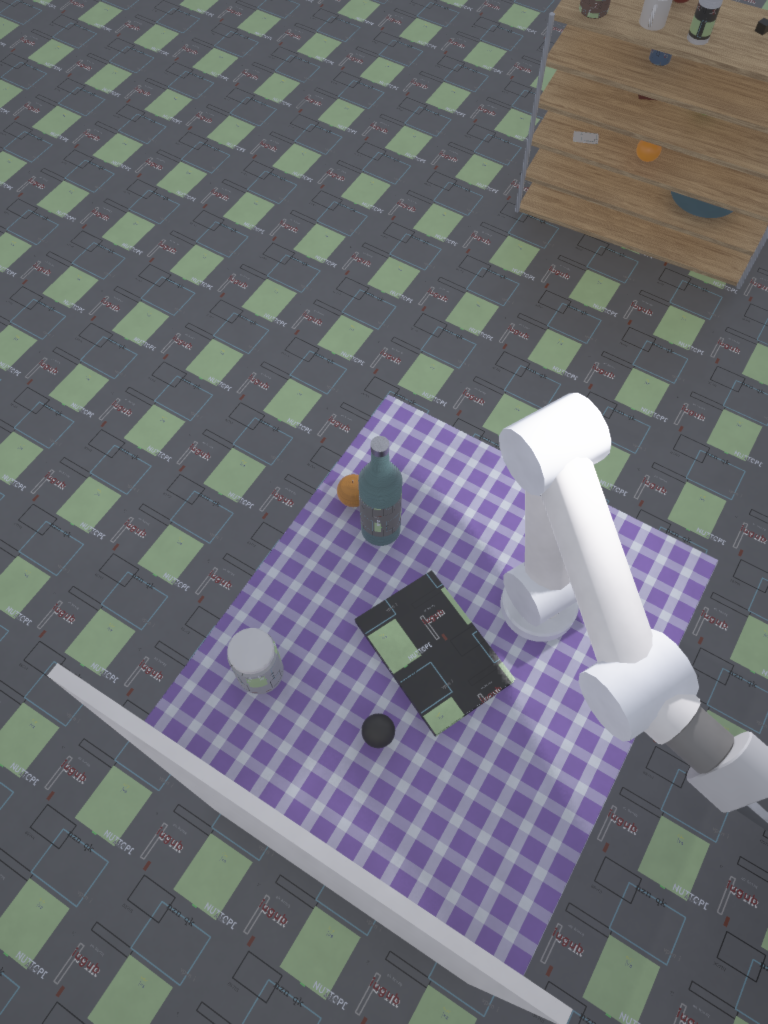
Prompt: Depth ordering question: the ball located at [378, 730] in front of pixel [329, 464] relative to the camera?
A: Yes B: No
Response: A

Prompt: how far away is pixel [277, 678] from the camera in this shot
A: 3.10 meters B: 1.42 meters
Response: B

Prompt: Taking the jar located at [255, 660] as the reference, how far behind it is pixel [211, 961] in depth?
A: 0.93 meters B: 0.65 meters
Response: B

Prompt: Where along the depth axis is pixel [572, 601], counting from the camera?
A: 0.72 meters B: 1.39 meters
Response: B

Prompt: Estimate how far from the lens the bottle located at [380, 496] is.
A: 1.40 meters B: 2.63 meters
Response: A

